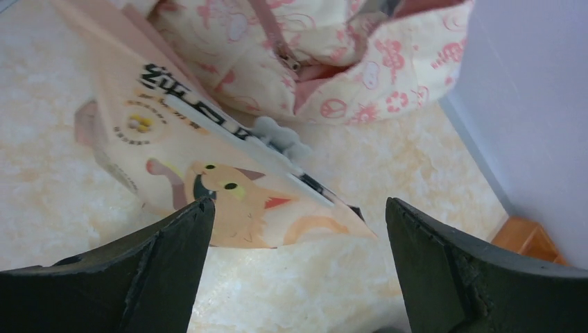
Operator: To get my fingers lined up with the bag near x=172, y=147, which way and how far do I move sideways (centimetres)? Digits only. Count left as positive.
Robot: 9.9
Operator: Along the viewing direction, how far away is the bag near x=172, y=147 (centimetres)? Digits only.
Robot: 23.2
